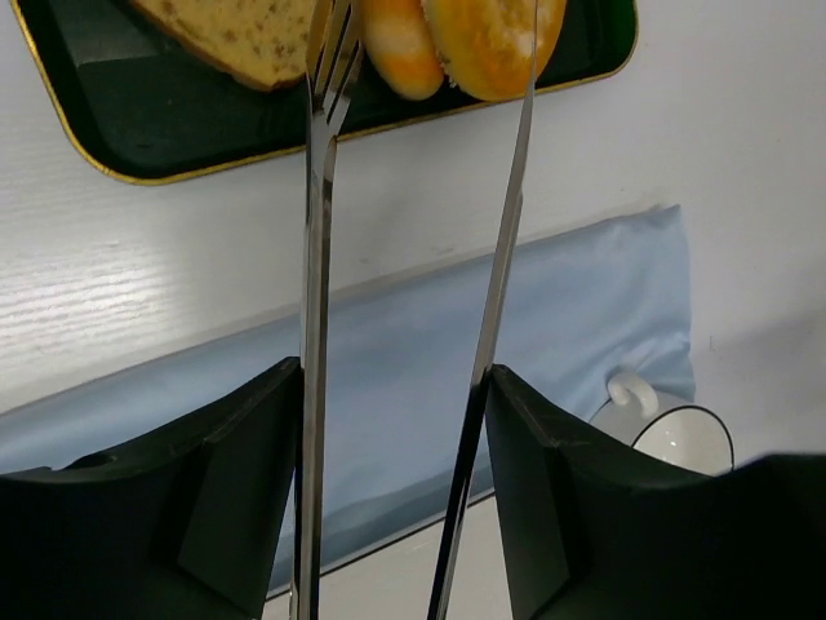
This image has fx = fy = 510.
Query: Which direction, right or left, do you sweep the toast at column 239, row 32 to get it closer to the gripper, as the camera sees it?
Result: Right.
Query: If this image were projected onto a thin translucent screen, which side of the small roll at column 403, row 52 would the toast at column 239, row 32 seem to be on, left or right, to someone standing behind the screen?
Result: Right.
Query: To measure how far the bread at column 491, row 45 is from the gripper, holding the tape's zero end at the bread at column 491, row 45, which way would the tape run as seen from the camera, right or left?
Result: Left.
